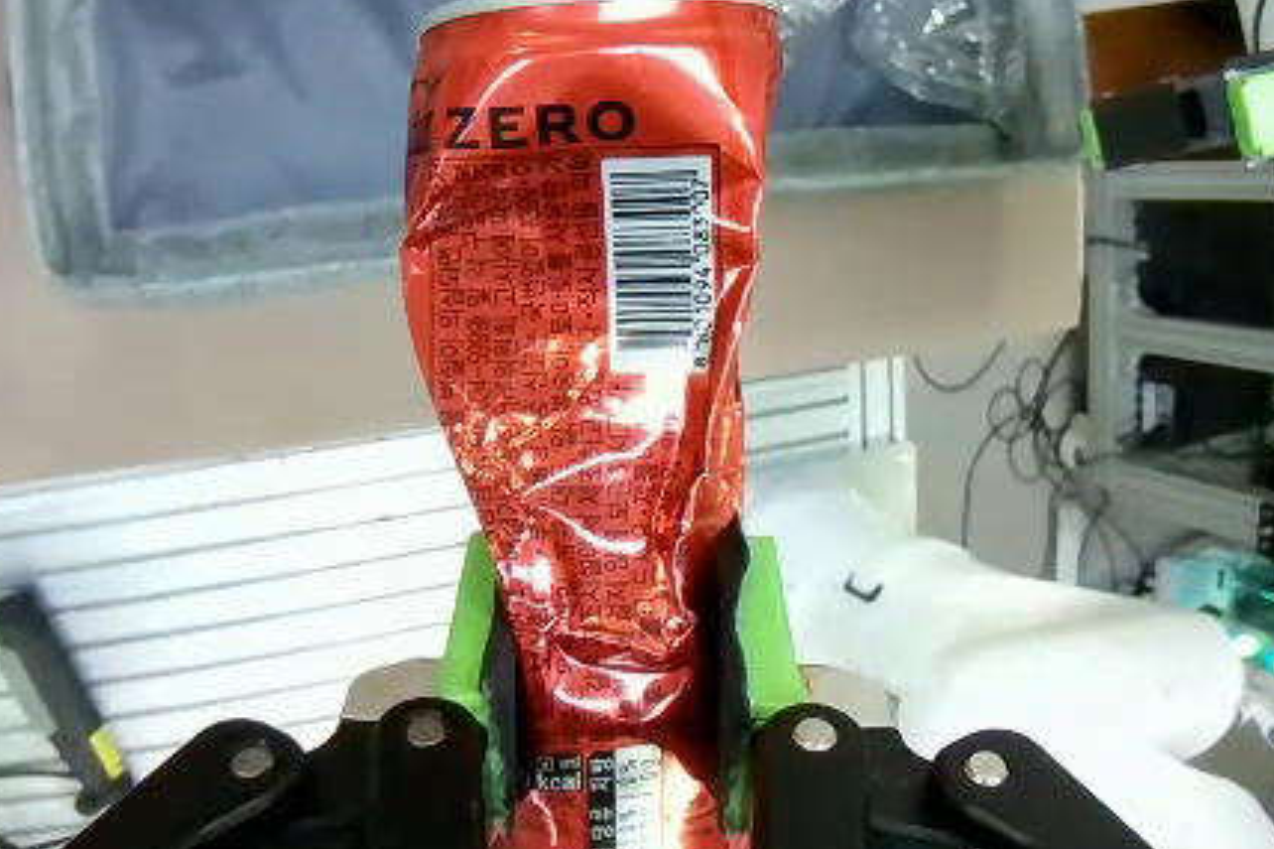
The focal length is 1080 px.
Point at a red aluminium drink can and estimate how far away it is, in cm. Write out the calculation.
Pixel: (587, 114)
Opposite edges: (448, 434), (742, 448)
Size in pixels = √((742 − 448)² + (448 − 434)²) = 294 px
Actual size ≈ 3.7 cm
Distance from the camera = focal length × actual size / size in pixels = 1080 × 3.7 / 294 = 13.6 cm
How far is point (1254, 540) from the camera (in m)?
1.49
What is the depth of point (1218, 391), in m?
1.83
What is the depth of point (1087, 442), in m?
1.93
